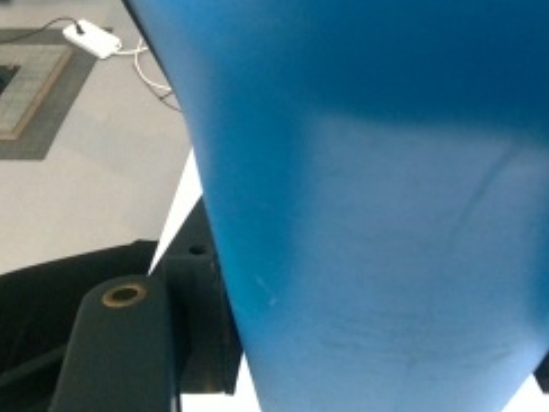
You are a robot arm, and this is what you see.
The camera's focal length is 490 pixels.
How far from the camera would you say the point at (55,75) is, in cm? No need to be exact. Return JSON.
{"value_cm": 149}
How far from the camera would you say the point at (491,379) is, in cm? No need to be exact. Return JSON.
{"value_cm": 7}
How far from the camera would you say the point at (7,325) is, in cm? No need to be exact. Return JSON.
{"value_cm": 35}
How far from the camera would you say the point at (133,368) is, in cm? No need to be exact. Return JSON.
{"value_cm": 6}
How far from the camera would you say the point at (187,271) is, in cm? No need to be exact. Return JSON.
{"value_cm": 8}
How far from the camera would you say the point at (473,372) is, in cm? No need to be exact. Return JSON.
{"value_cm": 7}
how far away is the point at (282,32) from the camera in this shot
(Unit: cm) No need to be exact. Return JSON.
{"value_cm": 4}
